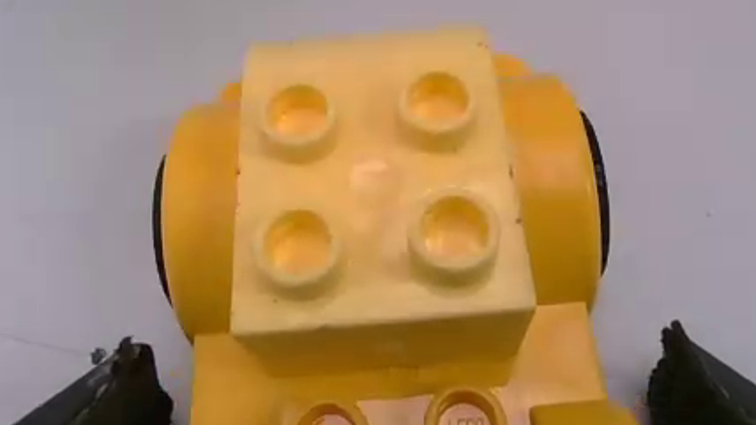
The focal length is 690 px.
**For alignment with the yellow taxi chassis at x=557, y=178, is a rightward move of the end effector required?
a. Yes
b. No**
a. Yes

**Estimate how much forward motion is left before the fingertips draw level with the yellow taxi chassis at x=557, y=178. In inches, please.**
0.3in

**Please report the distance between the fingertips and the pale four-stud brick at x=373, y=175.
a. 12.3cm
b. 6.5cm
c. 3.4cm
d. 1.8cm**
c. 3.4cm

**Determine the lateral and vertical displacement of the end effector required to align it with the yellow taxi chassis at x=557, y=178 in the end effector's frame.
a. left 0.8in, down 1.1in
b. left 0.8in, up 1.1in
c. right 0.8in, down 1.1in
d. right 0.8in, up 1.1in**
d. right 0.8in, up 1.1in

